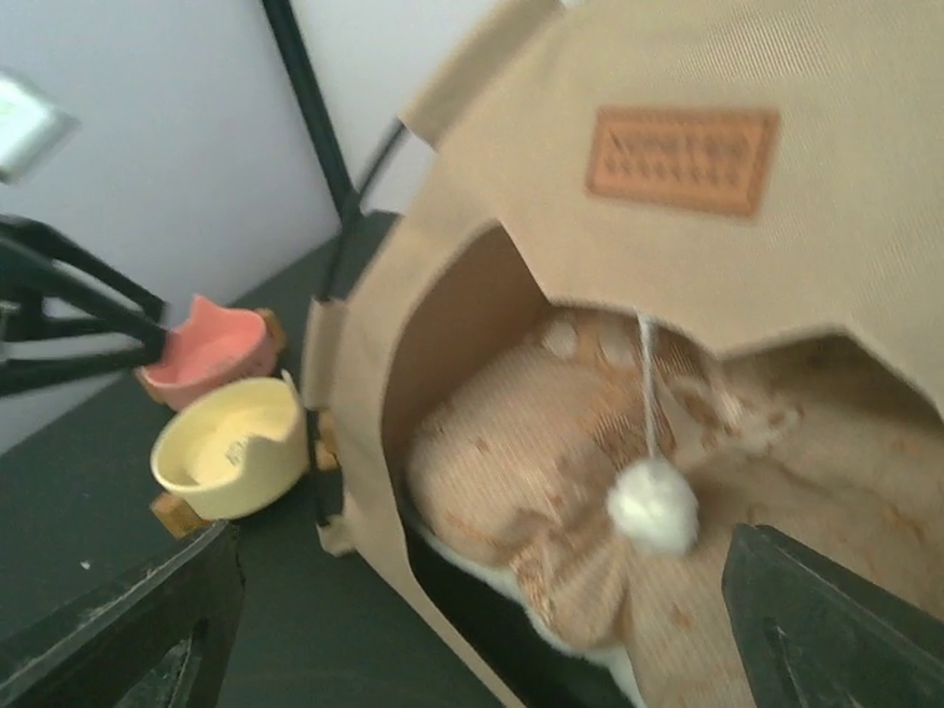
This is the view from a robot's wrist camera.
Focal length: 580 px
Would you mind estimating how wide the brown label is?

3.0 centimeters

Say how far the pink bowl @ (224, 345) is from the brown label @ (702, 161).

57.0 centimeters

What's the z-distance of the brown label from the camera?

17.8 centimeters

